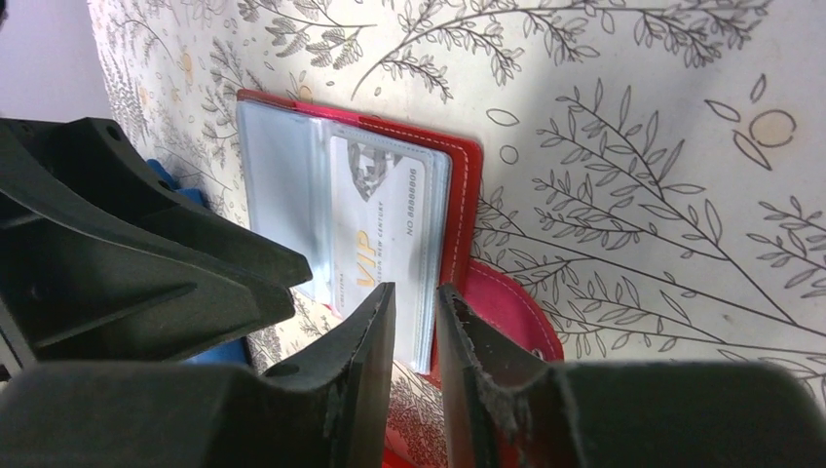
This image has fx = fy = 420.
How far left/right must the TCP travel to sit in line with the printed credit card? Answer: 13 mm left
